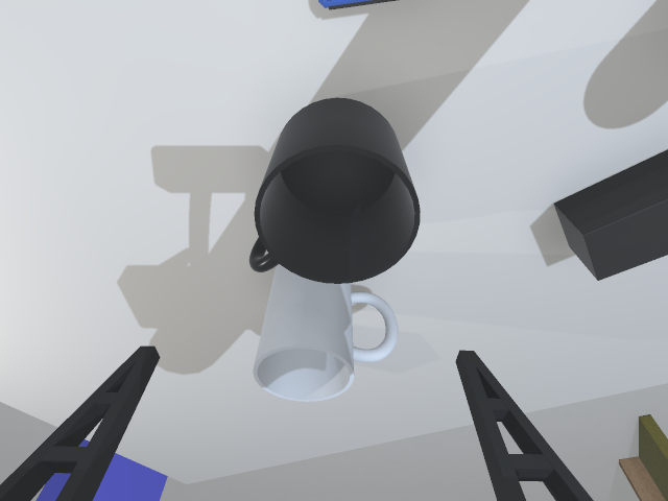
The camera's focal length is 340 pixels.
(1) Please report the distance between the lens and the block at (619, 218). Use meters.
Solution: 0.227
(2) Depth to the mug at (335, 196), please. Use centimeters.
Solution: 26.3
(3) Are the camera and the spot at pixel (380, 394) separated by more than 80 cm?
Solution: No
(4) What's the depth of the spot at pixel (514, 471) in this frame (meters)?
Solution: 0.085
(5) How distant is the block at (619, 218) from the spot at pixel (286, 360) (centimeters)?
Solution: 26.1
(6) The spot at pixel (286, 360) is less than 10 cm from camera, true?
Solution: No
